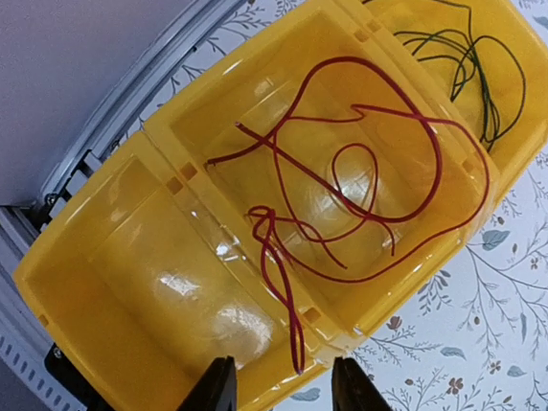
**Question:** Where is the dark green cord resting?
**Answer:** In the yellow bin at the top right

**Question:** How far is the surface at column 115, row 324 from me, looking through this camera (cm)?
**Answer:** 19.6 centimeters

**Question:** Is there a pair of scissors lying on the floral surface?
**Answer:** No, there are no scissors on the floral surface.

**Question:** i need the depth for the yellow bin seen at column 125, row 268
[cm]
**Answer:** 22.3 centimeters

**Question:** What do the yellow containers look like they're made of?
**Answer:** Shiny plastic

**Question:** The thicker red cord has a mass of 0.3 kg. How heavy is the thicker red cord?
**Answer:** The thicker red cord has a mass of 0.3 kg.

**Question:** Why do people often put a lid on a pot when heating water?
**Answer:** A lid traps heat, so the water boils sooner and less energy is wasted.

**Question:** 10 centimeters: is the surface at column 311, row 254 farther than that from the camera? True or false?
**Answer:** True

